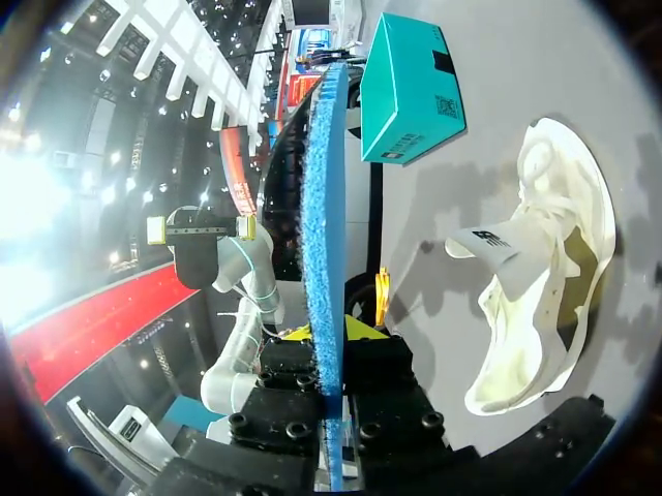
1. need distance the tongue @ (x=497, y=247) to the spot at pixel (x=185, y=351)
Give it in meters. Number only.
6.6
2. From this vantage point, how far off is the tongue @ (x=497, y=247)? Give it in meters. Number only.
0.1
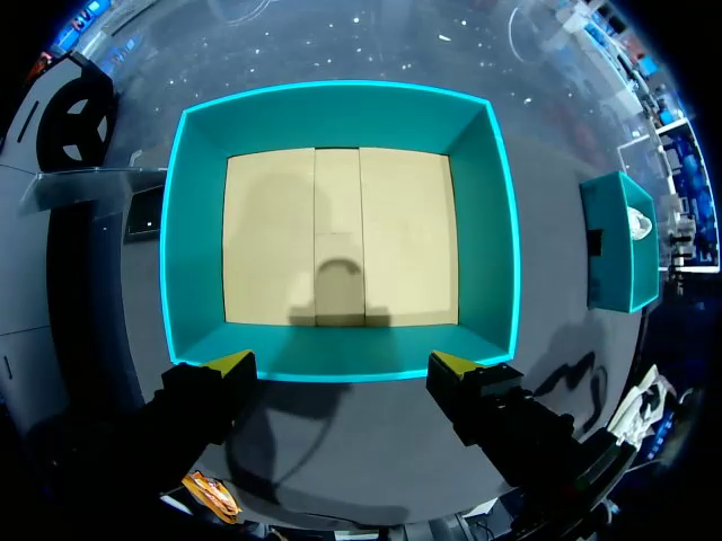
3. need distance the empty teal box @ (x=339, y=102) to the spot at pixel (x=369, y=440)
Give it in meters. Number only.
0.5
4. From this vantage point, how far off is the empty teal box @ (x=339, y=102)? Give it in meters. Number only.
0.2
